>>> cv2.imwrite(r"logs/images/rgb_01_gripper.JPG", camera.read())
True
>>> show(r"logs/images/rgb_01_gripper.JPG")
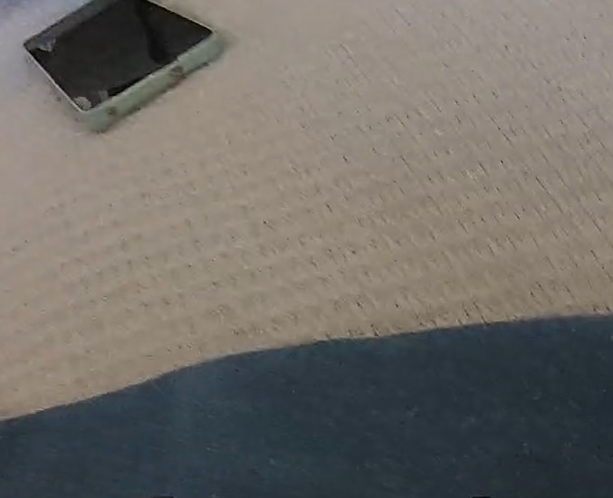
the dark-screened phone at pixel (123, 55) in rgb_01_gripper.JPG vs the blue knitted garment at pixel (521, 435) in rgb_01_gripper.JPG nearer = blue knitted garment
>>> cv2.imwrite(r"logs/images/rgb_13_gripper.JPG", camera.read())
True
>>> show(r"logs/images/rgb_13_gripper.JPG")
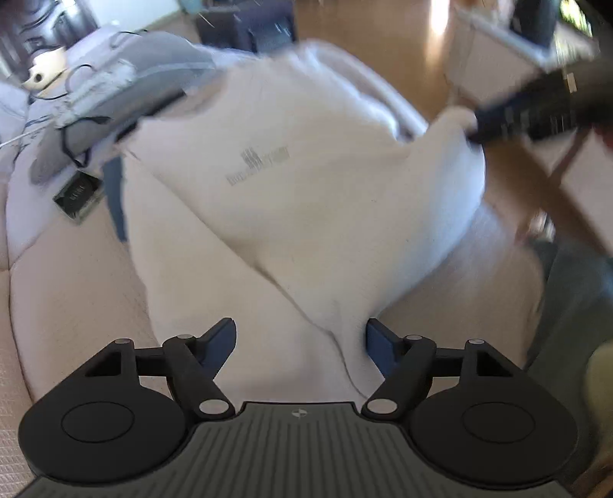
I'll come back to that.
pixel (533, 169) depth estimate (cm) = 72.4
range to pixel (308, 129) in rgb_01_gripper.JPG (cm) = 26.4
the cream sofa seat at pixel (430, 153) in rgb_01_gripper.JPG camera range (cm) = 23.9
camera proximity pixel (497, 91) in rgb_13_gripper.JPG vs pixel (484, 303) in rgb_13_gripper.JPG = pixel (484, 303) in rgb_13_gripper.JPG
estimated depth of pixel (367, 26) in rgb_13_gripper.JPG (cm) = 131.2
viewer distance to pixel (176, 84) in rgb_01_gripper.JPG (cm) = 30.8
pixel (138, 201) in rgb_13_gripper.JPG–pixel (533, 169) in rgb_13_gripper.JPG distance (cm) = 113.7
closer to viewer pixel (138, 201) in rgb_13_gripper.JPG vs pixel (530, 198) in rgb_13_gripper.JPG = pixel (138, 201) in rgb_13_gripper.JPG
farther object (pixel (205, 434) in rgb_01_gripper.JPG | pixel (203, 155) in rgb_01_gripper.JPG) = pixel (203, 155) in rgb_01_gripper.JPG
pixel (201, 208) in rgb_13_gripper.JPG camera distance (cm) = 25.0
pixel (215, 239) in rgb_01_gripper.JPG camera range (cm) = 24.7
